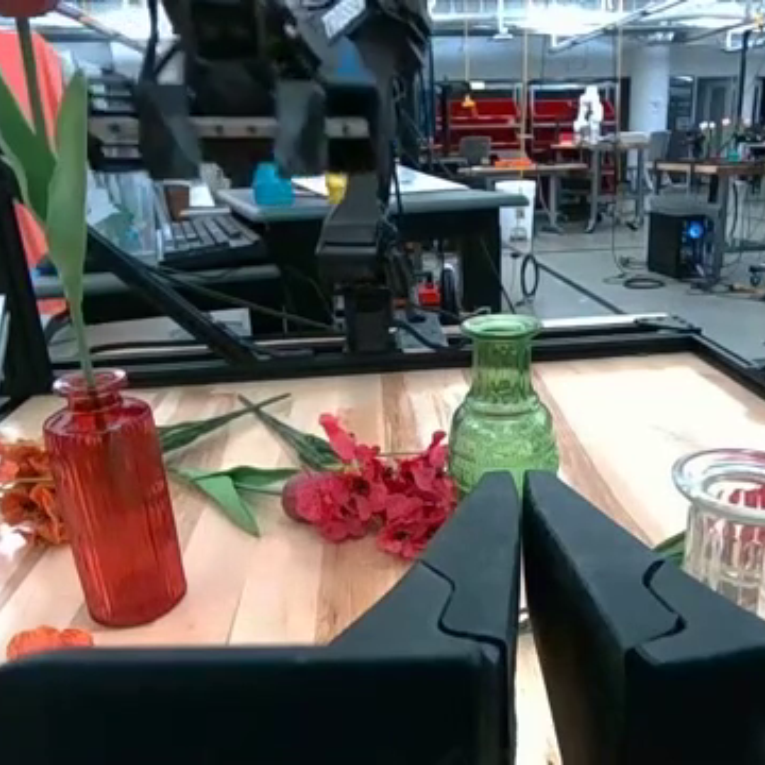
Q: What is the depth gap between the gripper fingertips and the green vase, along the approach direction only in metres? A rough figure will do.
A: about 0.28 metres
Q: Check whether the end effector's approach axis comes within 0.05 metres of the green vase. (Y/N)
A: N
